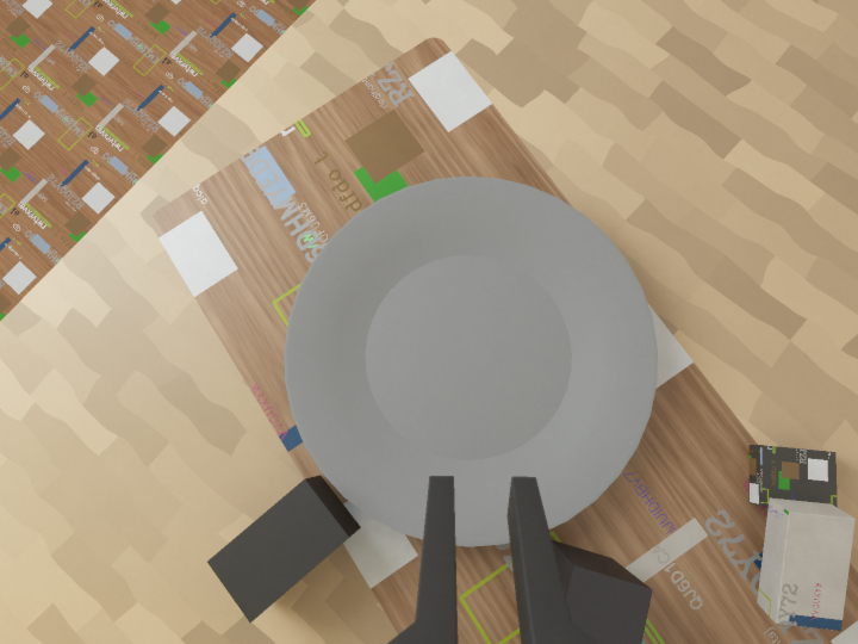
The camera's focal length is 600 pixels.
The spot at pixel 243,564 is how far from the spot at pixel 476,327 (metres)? 0.23 m
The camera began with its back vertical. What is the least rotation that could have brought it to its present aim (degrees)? 79 deg
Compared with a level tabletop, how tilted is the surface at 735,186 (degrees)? 0 deg
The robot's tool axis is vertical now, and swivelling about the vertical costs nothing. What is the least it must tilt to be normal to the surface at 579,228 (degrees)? 22 deg
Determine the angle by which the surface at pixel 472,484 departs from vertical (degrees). 73 deg
